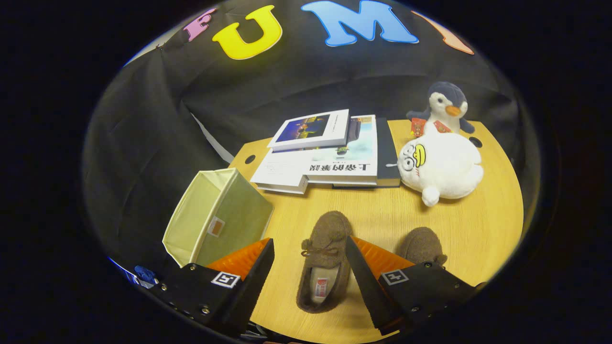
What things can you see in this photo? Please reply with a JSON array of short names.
["pair of brown shoes", "pale green storage box", "stack of books", "penguin plush toy", "round white plush toy", "colourful letters", "black cloth backdrop", "wooden table", "gripper jaws"]
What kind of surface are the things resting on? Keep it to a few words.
A light wooden tabletop
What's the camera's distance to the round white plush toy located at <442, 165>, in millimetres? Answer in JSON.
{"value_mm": 206}
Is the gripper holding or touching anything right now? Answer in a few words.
Nothing clearly held; a brown shoe is between its jaws
